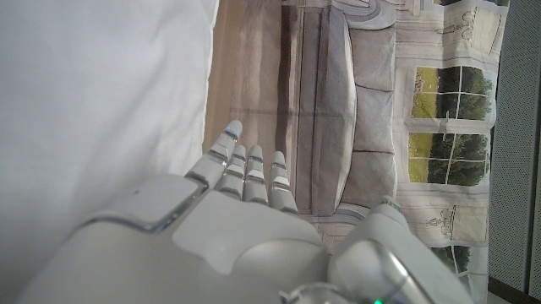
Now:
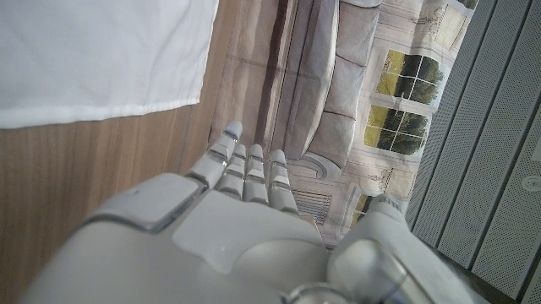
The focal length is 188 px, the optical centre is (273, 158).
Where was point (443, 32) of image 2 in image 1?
[478, 36]
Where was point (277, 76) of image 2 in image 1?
[291, 121]
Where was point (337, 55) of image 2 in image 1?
[357, 85]
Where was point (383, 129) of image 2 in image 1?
[431, 159]
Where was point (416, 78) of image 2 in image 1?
[459, 92]
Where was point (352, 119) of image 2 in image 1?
[391, 154]
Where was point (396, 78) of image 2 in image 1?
[434, 97]
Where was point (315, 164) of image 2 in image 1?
[354, 216]
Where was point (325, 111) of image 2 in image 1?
[355, 150]
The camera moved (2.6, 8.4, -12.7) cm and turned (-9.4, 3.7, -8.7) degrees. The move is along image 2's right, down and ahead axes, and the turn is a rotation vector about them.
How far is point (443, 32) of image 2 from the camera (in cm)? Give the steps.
Same point in image 1: (478, 36)
Lens distortion: small, but non-square pixels can throw off triangulation
Estimated depth ≈ 69.8 cm
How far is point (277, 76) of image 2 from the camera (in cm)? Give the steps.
Same point in image 1: (291, 121)
Lens distortion: small, but non-square pixels can throw off triangulation
Estimated depth ≈ 68.6 cm
